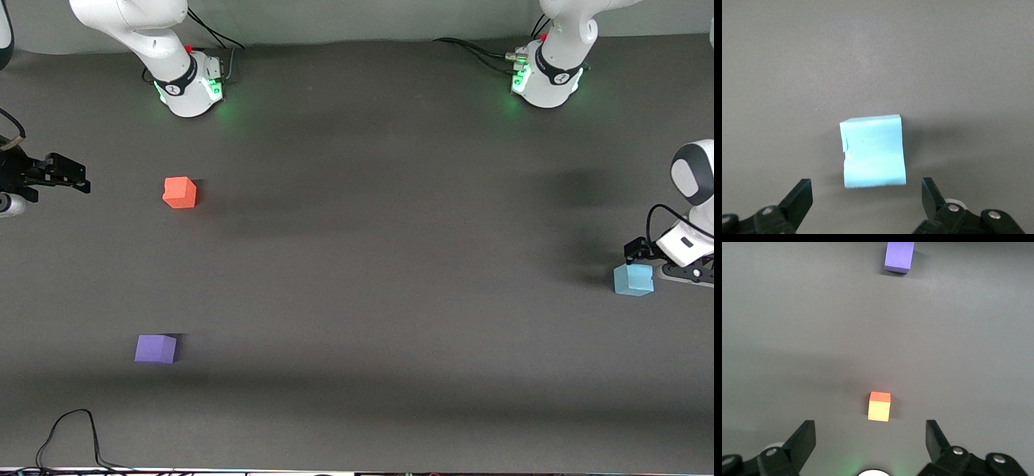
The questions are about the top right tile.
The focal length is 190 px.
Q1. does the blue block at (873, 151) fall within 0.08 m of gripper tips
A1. Yes.

